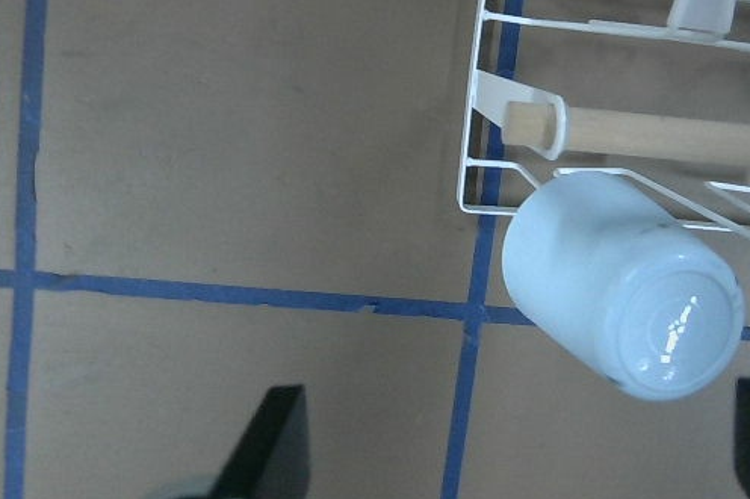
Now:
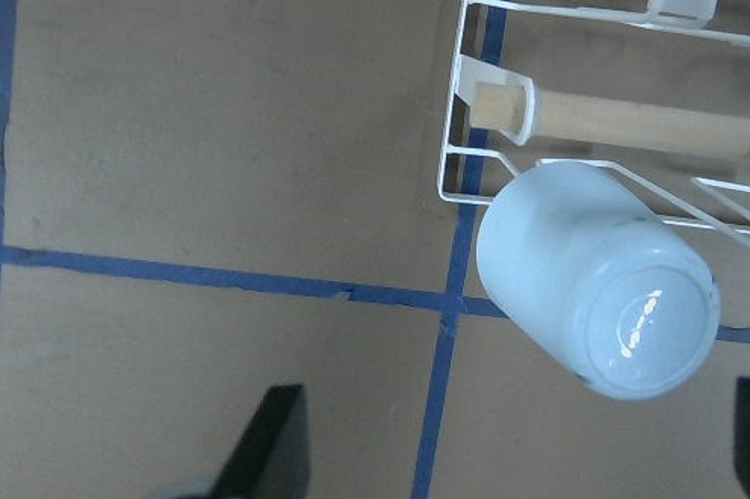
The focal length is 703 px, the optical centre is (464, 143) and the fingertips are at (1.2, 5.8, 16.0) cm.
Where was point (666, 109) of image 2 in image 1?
[689, 121]
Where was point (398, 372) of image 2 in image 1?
[424, 382]
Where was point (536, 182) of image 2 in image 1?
[560, 193]
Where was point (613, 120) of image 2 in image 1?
[639, 133]
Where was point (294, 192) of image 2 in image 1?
[317, 209]
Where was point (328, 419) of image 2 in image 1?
[356, 430]
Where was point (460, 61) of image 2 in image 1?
[477, 76]
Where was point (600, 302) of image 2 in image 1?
[630, 307]
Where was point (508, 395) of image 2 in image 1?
[531, 401]
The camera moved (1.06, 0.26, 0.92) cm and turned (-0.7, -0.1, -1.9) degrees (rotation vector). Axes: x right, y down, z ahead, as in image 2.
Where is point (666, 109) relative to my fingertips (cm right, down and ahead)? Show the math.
Same point in image 1: (689, 121)
Lens distortion: small
Corrected for the turn = (689, 121) rotated by (0.7, 0.1, 1.9) degrees = (691, 120)
Disparity in x = 691 - 666 = 25 px
Pixels from centre = 691 - 464 = 227 px
Depth = (focal length * move right - pixels from centre * move ahead) / disparity = (703 * 1.06 - 227 * 0.92) / 25 = (745.18 - 208.84) / 25 = 536.34 / 25 = 21.5 cm
Right of the camera = (x - centre x) * depth / focal length = (666 - 464) * 21.5 / 703 = 6.2 cm
Down from the camera = (y - centre y) * depth / focal length = (109 - 143) * 21.5 / 703 = -1.0 cm
From the fingertips = (right, down, depth) - fingertips = (6.2, -1.0, 21.5) - (1.2, 5.8, 16.0) = (5.0, -6.8, 5.5) cm
Between the fingers? no
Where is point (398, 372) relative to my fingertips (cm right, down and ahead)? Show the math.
Same point in image 1: (424, 382)
Lens distortion: small
Corrected for the turn = (424, 382) rotated by (0.7, 0.1, 1.9) degrees = (418, 371)
Disparity in x = 418 - 398 = 20 px
Pixels from centre = 418 - 464 = -46 px
Depth = (focal length * move right - pixels from centre * move ahead) / disparity = (703 * 1.06 - (-46) * 0.92) / 20 = (745.18 - (-42.32)) / 20 = 787.5 / 20 = 39.4 cm
Right of the camera = (x - centre x) * depth / focal length = (398 - 464) * 39.4 / 703 = -3.7 cm
Down from the camera = (y - centre y) * depth / focal length = (372 - 143) * 39.4 / 703 = 12.8 cm
From the fingertips = (right, down, depth) - fingertips = (-3.7, 12.8, 39.4) - (1.2, 5.8, 16.0) = (-4.9, 7.0, 23.4) cm
Between the fingers? no
